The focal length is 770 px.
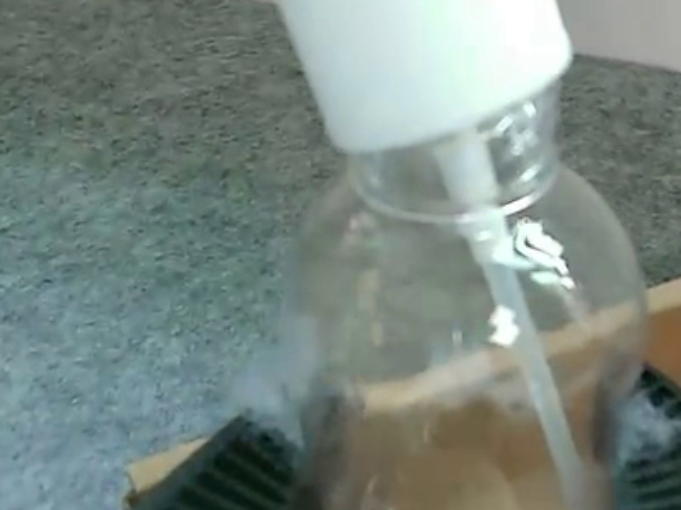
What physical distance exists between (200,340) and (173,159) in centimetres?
7.4

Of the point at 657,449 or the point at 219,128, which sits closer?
the point at 657,449

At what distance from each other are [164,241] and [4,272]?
43 millimetres

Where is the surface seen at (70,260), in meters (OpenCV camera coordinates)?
(-0.073, 0.001, 0.216)

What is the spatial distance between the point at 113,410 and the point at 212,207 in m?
0.069

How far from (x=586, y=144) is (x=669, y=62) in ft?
0.176

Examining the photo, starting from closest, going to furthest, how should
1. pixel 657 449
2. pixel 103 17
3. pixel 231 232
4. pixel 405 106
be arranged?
pixel 405 106, pixel 657 449, pixel 231 232, pixel 103 17

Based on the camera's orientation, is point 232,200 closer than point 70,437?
No

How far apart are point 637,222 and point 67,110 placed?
187 mm

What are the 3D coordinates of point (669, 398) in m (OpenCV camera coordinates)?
(0.043, 0.019, 0.099)

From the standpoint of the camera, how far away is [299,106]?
0.848ft

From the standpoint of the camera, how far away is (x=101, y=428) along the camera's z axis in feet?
0.581

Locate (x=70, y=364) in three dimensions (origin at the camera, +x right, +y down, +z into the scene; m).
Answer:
(-0.065, 0.026, 0.191)

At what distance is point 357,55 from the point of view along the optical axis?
0.191 ft

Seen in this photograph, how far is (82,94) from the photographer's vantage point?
27.3cm

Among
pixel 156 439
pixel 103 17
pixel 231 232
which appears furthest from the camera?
pixel 103 17

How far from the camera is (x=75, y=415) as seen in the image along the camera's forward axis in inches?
7.10

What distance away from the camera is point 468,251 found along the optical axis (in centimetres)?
7.3

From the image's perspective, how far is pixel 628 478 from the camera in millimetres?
90

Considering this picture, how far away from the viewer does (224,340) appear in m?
0.192

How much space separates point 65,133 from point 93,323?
0.085 m

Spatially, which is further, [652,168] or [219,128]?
[219,128]

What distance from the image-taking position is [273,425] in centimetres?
10.5
